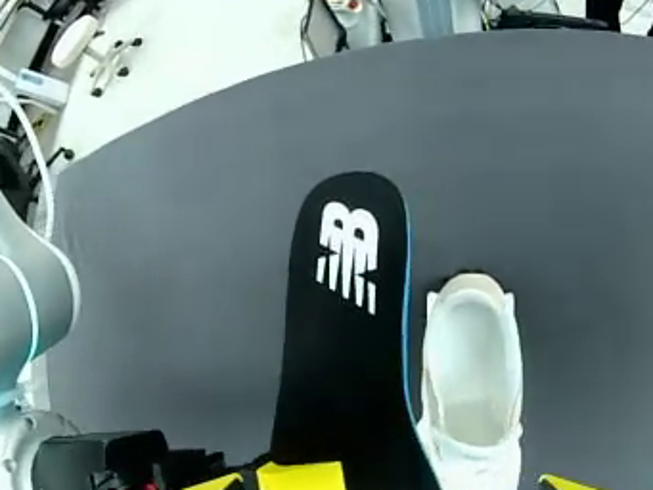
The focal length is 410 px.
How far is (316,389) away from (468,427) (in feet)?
0.63

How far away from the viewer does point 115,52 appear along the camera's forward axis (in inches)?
81.32

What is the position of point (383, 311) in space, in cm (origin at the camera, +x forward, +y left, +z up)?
(15.9, -2.3, -2.6)

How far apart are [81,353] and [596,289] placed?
0.80m

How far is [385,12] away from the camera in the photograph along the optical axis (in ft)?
2.85

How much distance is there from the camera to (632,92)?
0.41 metres

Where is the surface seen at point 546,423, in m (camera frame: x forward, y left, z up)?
(0.358, -0.236, -0.188)

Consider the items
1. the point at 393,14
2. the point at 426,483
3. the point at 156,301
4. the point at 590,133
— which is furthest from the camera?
the point at 393,14

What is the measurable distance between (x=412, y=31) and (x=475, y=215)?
63.6 centimetres

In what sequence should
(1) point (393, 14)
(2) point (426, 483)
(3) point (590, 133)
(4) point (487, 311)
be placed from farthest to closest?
(1) point (393, 14)
(3) point (590, 133)
(4) point (487, 311)
(2) point (426, 483)

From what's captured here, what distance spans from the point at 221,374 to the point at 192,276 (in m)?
0.14

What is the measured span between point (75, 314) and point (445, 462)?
32.6cm

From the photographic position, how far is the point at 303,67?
579 millimetres

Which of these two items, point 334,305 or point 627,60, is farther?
point 627,60

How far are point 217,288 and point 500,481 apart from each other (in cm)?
42.0

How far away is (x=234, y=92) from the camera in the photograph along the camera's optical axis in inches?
24.18

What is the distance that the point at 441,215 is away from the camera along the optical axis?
17.93 inches

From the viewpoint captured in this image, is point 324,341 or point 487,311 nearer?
point 324,341

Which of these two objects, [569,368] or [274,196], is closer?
[569,368]

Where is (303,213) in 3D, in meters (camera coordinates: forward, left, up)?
(0.189, 0.011, 0.015)

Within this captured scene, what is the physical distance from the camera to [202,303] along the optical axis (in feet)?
1.77

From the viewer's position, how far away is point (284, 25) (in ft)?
5.54

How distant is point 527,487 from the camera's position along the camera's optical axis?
0.35 m
